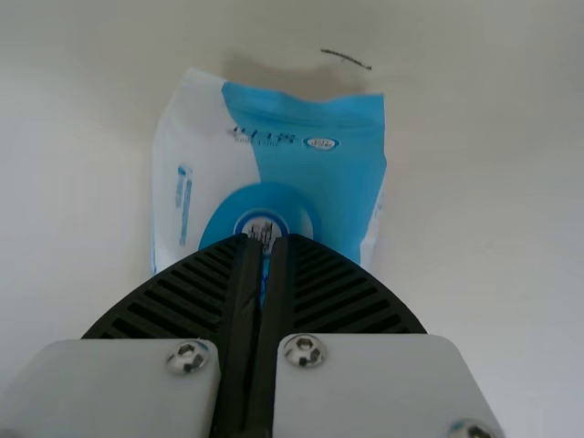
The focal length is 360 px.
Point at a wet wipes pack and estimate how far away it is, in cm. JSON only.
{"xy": [266, 164], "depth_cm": 12.1}
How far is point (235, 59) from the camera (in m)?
0.15
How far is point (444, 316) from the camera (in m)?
0.18
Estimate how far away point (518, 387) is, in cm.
19.2
